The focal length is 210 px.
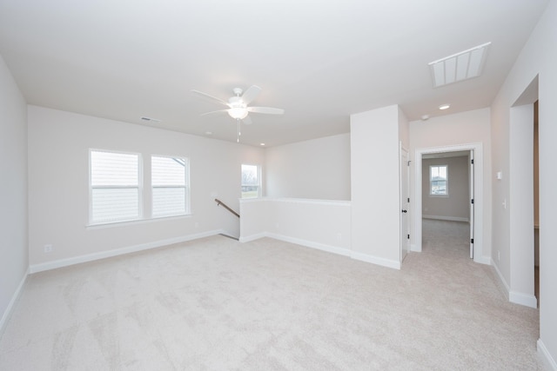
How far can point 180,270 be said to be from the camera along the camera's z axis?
341 cm

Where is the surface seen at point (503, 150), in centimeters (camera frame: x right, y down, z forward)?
(291, -45, 274)

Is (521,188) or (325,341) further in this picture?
(521,188)

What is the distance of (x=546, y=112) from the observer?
1604 mm

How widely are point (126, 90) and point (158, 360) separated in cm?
313

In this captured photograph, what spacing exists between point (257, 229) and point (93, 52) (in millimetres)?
4263

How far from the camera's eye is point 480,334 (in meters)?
1.91

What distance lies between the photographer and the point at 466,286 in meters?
2.83

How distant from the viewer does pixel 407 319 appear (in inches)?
84.4

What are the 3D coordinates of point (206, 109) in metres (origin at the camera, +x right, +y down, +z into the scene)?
(-1.21, -1.29, 3.58)

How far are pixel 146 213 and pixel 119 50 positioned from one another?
11.5 feet

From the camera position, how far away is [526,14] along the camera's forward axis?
1.62m

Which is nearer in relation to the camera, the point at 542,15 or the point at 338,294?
the point at 542,15

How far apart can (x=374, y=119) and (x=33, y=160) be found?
565 centimetres

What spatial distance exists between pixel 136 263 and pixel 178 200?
183cm

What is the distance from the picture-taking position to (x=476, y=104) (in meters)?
3.43

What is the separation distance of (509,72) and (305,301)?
356 cm

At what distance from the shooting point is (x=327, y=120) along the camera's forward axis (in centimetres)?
433

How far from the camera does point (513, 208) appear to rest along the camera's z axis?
238cm

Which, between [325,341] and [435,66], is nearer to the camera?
[325,341]

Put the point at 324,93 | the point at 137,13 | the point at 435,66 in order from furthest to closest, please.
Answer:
the point at 324,93, the point at 435,66, the point at 137,13

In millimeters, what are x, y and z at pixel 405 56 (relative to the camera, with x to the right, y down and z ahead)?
(1279, -1301, 2143)

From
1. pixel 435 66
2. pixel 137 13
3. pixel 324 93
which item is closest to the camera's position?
pixel 137 13
